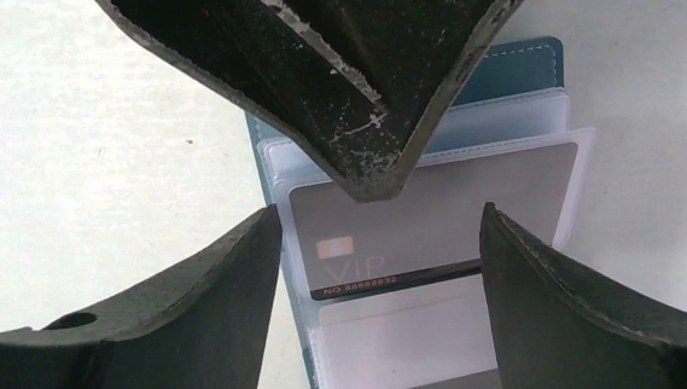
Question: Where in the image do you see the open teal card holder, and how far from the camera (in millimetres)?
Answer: column 527, row 64, 165 mm

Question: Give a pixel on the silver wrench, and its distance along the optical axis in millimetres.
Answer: I can't spot any silver wrench.

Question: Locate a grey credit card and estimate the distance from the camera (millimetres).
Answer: column 437, row 220, 171 mm

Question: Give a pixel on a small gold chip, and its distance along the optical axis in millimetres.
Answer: column 333, row 247, 172 mm

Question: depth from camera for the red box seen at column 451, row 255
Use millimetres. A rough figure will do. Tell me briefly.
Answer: No red box in view, so I can't say.

